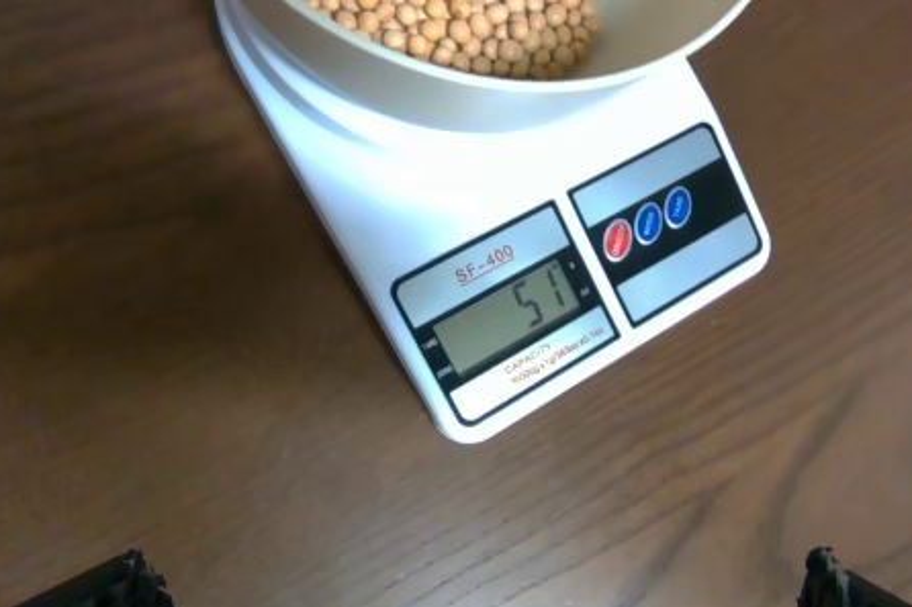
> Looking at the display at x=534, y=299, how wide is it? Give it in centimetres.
Approx. 1.9 centimetres.
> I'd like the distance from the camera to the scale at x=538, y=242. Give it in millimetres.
Approx. 232 millimetres.
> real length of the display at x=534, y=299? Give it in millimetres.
Approx. 50 millimetres.
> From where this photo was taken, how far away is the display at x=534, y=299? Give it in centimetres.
Approx. 23.1 centimetres.
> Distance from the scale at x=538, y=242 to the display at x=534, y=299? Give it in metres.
Approx. 0.020 metres.
